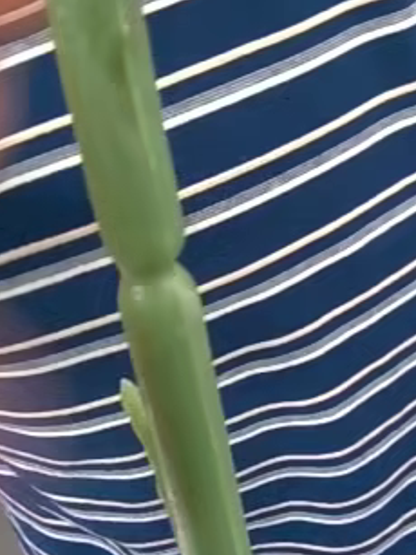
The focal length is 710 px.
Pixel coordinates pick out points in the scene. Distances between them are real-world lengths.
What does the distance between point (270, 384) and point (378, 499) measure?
127mm

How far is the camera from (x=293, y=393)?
1.176ft

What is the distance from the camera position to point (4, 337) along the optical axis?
12.83 inches

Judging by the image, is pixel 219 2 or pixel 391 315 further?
pixel 391 315

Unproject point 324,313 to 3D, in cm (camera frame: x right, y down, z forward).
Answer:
(5.6, 1.7, 33.9)

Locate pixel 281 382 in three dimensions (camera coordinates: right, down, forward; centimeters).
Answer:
(3.6, 5.1, 35.3)

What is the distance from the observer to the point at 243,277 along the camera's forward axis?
318 millimetres

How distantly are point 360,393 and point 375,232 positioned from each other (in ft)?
0.304

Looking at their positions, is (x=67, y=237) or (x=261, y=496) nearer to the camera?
(x=67, y=237)

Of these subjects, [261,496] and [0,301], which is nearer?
[0,301]

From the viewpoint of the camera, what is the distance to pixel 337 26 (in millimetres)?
286

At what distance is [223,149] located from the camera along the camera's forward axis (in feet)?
0.955

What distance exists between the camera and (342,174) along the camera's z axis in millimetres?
311

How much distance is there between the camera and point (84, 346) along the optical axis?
32.6 centimetres

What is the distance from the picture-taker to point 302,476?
1.286ft

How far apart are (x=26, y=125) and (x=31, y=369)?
4.75 inches

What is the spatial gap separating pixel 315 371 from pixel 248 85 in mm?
147

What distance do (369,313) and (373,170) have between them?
0.246 feet

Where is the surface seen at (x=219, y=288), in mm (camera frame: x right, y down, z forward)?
(5, 4, 318)

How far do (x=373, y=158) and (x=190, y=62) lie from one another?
0.310 feet

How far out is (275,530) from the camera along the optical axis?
41.6 centimetres
